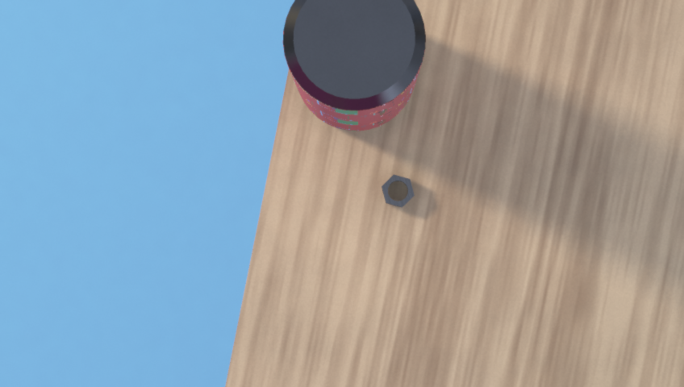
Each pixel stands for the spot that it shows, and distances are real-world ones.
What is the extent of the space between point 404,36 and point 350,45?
2.0cm

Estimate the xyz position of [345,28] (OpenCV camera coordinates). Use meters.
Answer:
(0.001, -0.061, 0.702)

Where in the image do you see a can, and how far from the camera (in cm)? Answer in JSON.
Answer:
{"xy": [354, 58], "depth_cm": 70.2}

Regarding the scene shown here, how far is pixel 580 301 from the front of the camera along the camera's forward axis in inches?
32.77

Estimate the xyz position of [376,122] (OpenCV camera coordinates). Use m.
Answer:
(0.014, -0.030, 0.799)

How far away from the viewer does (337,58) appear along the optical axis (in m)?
0.70

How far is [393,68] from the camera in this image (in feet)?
2.30

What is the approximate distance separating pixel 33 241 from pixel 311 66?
88.3 cm

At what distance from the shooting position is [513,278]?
0.83m

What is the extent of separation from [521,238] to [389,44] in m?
0.16

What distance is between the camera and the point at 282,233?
83.5cm

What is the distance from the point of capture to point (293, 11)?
705 millimetres

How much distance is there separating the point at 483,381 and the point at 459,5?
16.5cm

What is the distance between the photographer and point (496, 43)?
836 mm

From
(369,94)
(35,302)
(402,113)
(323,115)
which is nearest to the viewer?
(369,94)

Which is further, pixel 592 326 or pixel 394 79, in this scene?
pixel 592 326

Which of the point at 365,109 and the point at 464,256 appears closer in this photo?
the point at 365,109

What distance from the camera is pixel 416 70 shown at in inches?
27.76
